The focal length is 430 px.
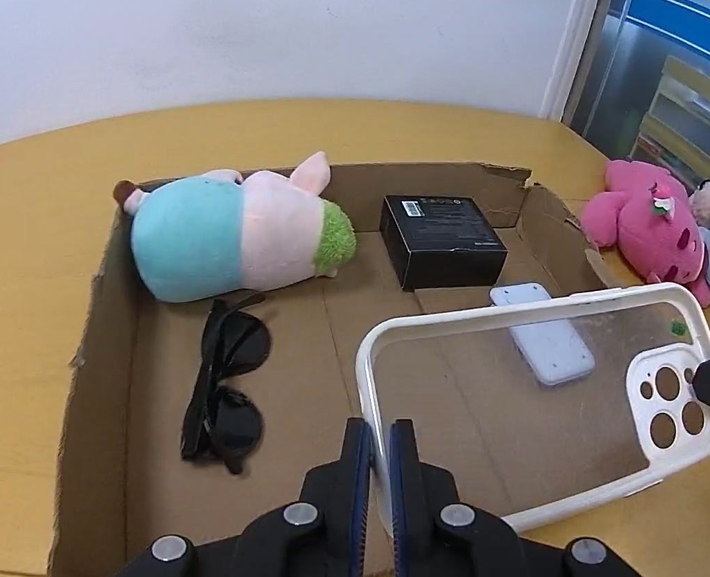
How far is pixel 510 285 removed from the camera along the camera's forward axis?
0.421m

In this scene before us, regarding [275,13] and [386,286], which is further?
[275,13]

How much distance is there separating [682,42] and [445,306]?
2.793 ft

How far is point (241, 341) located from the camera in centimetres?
32.3

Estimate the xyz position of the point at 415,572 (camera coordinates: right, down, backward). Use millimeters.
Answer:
(10, 50, -63)

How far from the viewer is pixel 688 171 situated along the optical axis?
68.1cm

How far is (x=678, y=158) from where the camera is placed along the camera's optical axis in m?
0.699

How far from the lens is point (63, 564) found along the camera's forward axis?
129 millimetres

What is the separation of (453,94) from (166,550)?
37.93 inches

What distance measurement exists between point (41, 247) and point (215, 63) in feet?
1.577

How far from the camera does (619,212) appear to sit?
505mm

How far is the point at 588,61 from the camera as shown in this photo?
32.39 inches

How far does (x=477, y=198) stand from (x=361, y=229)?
0.463 feet

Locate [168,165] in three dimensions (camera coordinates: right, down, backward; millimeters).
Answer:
(-266, -177, -546)

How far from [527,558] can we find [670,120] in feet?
3.313

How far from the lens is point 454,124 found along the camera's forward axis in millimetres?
776

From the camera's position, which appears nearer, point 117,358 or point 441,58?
point 117,358

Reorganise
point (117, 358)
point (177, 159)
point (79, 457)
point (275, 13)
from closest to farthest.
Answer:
point (79, 457)
point (117, 358)
point (177, 159)
point (275, 13)

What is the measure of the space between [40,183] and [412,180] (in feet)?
1.798

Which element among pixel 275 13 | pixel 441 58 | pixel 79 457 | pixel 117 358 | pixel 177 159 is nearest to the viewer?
pixel 79 457

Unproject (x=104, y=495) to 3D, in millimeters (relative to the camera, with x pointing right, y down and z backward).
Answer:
(-152, 119, -199)

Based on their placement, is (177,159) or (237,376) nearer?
(237,376)

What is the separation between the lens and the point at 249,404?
0.938ft
